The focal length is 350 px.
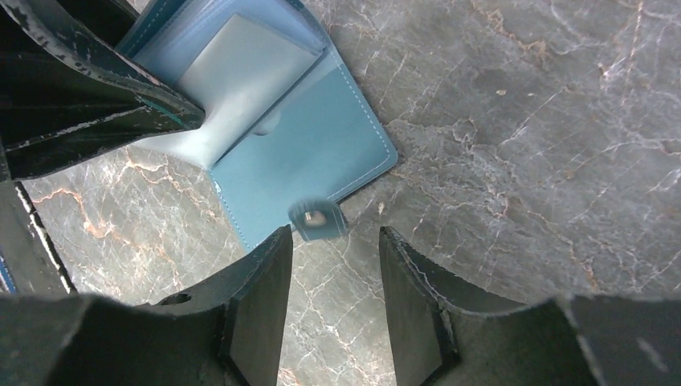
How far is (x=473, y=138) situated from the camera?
15.6cm

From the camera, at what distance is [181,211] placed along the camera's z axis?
0.741ft

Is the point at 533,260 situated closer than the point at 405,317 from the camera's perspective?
No

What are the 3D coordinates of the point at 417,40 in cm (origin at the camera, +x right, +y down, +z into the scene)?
(3.8, -7.4, 16.7)

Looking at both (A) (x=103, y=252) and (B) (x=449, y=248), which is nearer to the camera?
(B) (x=449, y=248)

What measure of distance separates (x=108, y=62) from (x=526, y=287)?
7.02 inches

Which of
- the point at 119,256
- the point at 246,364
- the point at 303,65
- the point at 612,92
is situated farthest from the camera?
the point at 119,256

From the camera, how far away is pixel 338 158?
177mm

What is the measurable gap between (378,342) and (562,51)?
0.505 feet

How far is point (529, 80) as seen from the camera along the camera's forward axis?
14.7 cm

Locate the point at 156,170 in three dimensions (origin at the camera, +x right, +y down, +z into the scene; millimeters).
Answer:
(-125, -16, 236)

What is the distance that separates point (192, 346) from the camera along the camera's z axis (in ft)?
0.17

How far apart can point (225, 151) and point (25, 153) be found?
93mm

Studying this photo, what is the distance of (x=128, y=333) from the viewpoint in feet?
0.12

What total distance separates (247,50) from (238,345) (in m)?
0.13

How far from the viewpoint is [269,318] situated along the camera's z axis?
0.09m

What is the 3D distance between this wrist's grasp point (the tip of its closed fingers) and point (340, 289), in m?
0.04

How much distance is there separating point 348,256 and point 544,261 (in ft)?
0.29

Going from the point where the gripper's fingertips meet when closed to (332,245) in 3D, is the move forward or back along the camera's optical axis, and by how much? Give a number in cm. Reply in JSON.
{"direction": "forward", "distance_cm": 3.3}

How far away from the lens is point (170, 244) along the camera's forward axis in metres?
0.23

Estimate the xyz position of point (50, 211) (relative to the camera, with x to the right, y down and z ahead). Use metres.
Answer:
(-0.239, 0.015, 0.285)

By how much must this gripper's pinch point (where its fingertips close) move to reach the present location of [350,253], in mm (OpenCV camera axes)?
(8, 14, 29)

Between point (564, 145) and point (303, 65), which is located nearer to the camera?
point (564, 145)

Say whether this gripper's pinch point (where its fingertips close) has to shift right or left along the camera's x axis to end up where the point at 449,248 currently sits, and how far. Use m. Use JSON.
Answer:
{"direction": "right", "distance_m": 0.052}

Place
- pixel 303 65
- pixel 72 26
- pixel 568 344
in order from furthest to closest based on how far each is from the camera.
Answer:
1. pixel 303 65
2. pixel 72 26
3. pixel 568 344

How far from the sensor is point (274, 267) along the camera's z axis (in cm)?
10.1

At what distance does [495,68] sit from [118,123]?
0.16 metres
